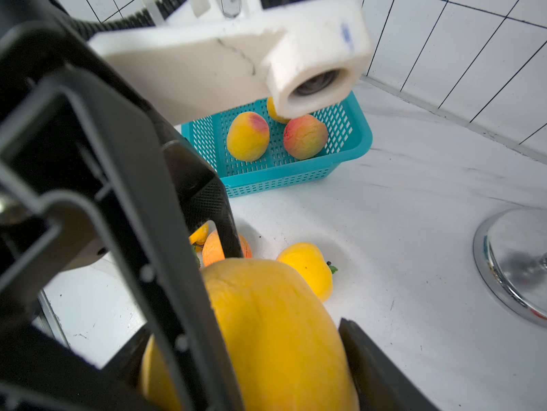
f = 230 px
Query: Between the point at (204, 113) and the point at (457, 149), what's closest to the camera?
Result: Going with the point at (204, 113).
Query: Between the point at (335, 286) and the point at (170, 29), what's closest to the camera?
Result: Going with the point at (170, 29).
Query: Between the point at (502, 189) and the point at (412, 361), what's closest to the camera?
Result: Going with the point at (412, 361).
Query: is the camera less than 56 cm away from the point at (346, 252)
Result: Yes.
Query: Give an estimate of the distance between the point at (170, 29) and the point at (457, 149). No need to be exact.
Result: Best guess: 50 cm.
